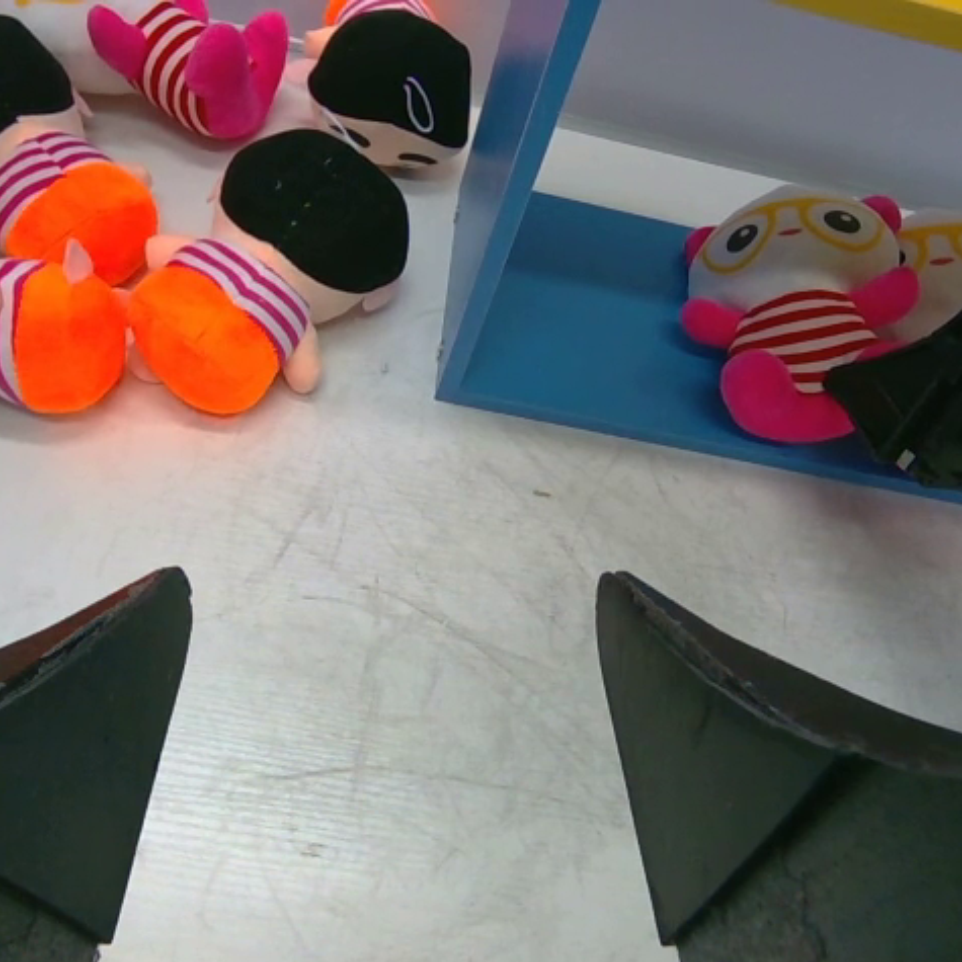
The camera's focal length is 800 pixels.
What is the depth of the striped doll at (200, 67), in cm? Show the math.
Actual size: about 12.0 cm
Opposite edges: (96, 51), (280, 81)
Size in pixels = sqrt((280 - 96)^2 + (81 - 51)^2) = 186 px
Depth = focal length * actual size / size in pixels = 800 * 12.0 / 186 = 51.6 cm
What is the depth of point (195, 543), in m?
0.417
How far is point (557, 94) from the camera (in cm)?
31.1
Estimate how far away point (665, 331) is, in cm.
53.9
